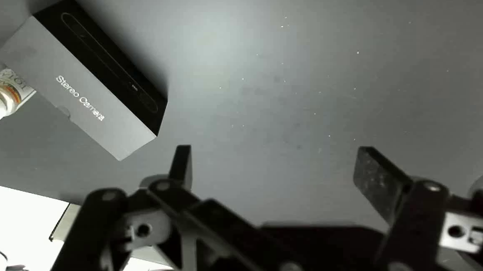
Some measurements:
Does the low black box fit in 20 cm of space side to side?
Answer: Yes
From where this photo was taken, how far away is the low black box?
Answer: Approximately 37.3 cm
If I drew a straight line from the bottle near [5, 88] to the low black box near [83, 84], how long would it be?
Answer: Approximately 12.1 cm
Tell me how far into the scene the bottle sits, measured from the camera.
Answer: Approximately 40.3 cm
